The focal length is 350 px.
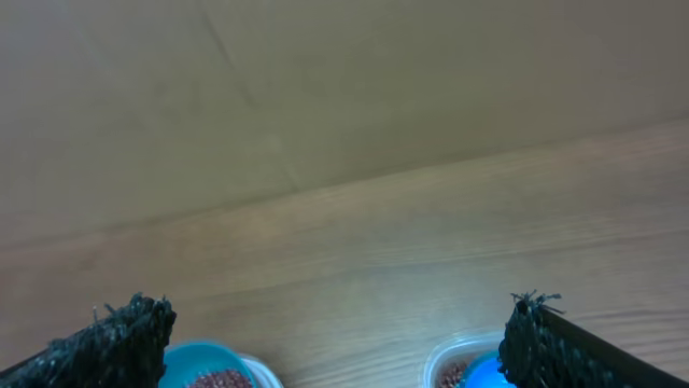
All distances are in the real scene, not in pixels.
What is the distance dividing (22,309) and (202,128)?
458 mm

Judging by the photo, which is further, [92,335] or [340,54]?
[340,54]

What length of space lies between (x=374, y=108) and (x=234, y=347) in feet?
1.194

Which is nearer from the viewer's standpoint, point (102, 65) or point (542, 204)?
point (102, 65)

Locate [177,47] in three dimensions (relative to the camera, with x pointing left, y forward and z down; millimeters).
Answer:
(181, 381, -159)

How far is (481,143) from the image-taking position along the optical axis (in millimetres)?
524

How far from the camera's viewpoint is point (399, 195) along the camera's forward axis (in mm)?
532

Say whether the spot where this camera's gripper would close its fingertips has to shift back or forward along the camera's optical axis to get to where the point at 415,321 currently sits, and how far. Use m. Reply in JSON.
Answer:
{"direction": "forward", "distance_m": 0.326}

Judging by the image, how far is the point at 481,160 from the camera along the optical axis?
1.750ft

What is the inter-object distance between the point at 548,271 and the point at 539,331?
0.398m

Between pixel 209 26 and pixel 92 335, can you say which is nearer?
pixel 92 335

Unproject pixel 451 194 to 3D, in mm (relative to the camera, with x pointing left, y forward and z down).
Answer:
(-161, 512, 3)

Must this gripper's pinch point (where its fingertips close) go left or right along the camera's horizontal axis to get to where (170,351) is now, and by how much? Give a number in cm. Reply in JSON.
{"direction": "left", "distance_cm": 17.9}

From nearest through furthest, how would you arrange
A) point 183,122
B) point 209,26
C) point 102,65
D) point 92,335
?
point 92,335
point 209,26
point 102,65
point 183,122

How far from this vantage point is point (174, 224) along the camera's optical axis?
608 mm

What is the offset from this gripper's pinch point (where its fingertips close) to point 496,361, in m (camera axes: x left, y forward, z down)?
(-0.143, 0.225, 0.121)

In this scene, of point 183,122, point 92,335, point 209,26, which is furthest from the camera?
point 183,122

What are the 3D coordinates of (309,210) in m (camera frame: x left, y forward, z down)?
(0.051, 0.556, 0.029)

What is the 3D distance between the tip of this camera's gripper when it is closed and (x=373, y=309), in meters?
0.367

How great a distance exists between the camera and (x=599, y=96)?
1.530 ft

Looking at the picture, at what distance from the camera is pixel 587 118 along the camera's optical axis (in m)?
0.494

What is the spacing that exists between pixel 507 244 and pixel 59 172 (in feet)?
2.119

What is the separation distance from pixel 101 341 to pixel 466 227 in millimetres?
462

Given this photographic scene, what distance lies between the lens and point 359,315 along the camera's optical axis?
44.2 cm

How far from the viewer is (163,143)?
48.5 centimetres

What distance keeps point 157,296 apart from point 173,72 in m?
0.334

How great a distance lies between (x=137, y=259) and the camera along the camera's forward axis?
58.2 centimetres
